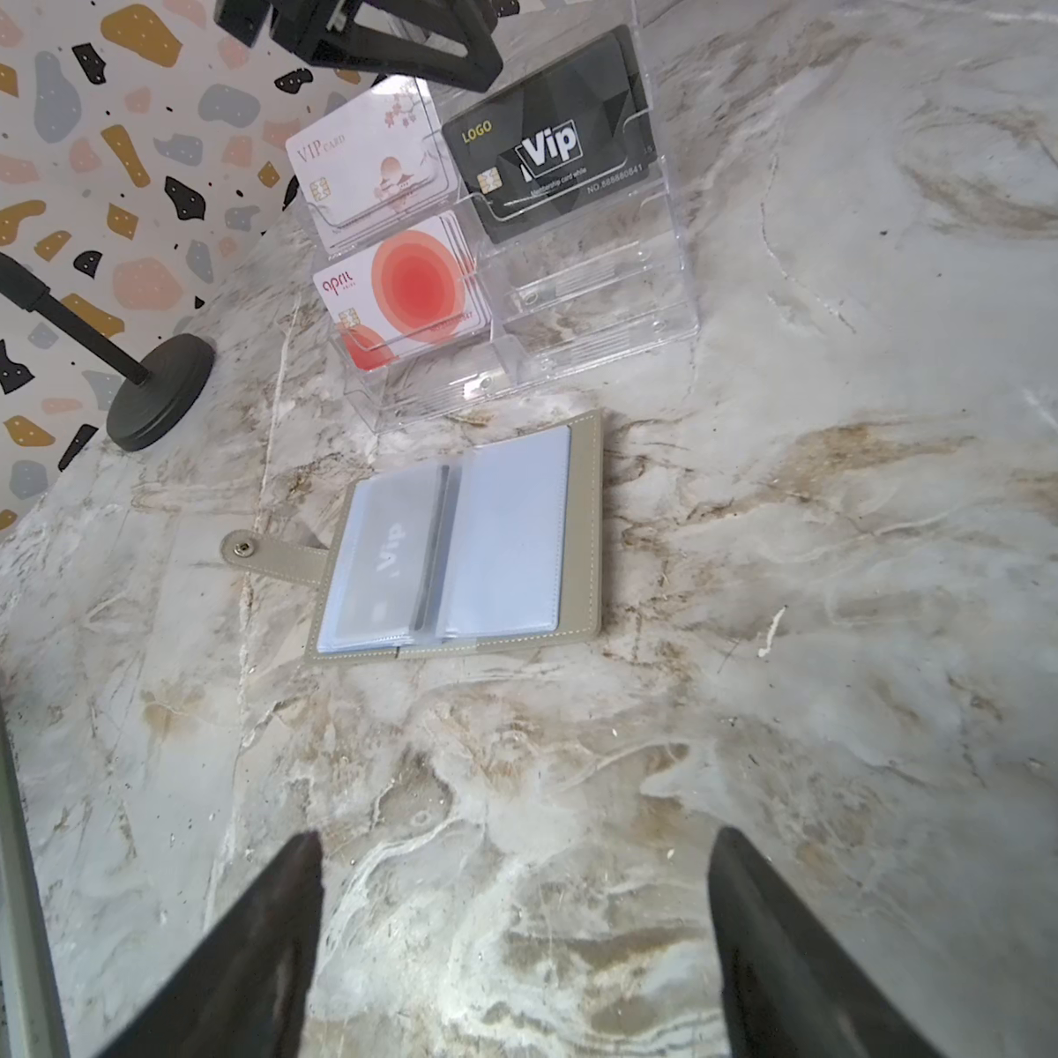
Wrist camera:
- the black VIP credit card at (554, 145) actual length: 8.9 cm.
- the white-pinkish card at (400, 295) depth value: 32.4 cm.
